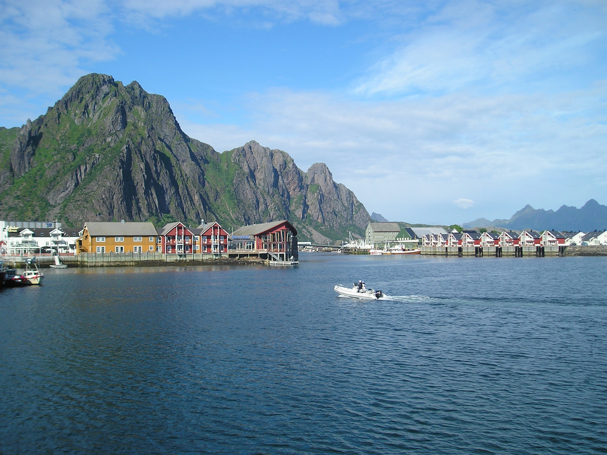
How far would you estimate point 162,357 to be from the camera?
100 feet

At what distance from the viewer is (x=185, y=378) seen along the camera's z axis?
2620 centimetres

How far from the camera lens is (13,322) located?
139ft

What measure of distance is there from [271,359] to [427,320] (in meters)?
18.9

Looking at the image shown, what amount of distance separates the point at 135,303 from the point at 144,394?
32311 mm

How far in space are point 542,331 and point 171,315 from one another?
35169mm

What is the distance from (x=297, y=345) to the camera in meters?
33.3

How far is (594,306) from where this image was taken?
156 feet

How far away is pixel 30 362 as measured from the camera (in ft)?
96.4

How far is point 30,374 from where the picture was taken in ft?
88.3

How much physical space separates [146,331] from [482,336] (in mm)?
28494

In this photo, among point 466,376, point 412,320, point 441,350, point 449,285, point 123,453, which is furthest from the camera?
point 449,285

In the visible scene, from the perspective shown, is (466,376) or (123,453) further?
(466,376)

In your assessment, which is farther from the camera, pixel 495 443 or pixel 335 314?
pixel 335 314

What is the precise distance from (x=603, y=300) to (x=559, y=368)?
31.1m

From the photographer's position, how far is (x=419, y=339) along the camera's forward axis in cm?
3462

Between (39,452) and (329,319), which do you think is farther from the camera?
(329,319)

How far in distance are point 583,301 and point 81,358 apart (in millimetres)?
52643

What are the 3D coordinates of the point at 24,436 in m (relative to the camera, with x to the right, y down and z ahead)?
(-12.26, 9.16, 19.23)

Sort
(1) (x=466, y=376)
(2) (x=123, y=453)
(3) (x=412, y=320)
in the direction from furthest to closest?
1. (3) (x=412, y=320)
2. (1) (x=466, y=376)
3. (2) (x=123, y=453)

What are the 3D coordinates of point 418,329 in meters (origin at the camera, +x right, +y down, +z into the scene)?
(10.09, 8.93, 38.38)

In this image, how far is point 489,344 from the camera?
3306cm

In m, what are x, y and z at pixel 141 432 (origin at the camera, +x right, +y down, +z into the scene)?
(-7.31, 9.19, 19.73)
